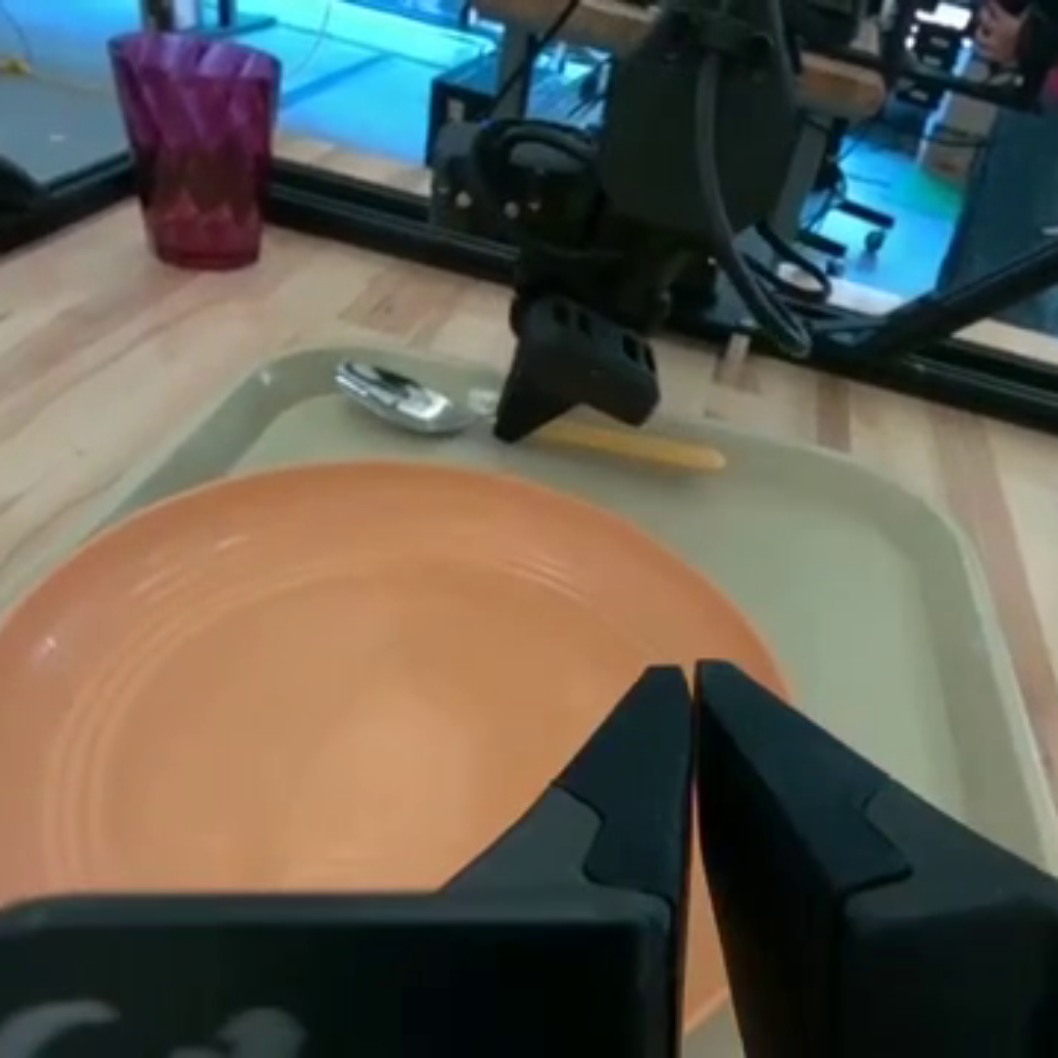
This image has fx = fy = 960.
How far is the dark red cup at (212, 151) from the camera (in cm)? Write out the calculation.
Physical span ≈ 7.2 cm
Opposite edges: (133, 151), (268, 151)
Span in pixels = 268 - 133 = 135 px
Depth = focal length * physical span / span in pixels = 960 * 7.2 / 135 = 51.2 cm
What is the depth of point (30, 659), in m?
0.276
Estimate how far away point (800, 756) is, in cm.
8.0
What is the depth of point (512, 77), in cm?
178.3
